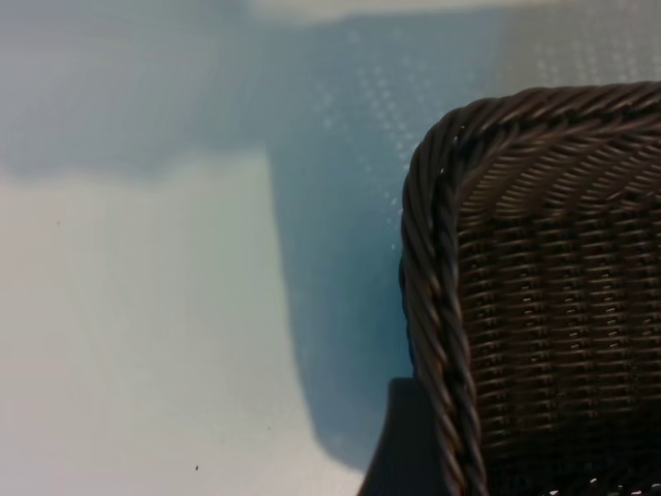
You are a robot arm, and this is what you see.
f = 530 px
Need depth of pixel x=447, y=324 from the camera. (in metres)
About 0.138 metres.
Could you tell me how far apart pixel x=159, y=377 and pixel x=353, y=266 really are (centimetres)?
Around 7.7 centimetres.
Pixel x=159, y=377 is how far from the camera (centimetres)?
That's 17.8 centimetres.
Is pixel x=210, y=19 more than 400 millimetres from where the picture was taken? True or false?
false
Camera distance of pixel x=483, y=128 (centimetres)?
Pixel x=483, y=128 sits about 14.0 centimetres away.
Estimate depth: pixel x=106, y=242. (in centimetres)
Around 17.6 centimetres.
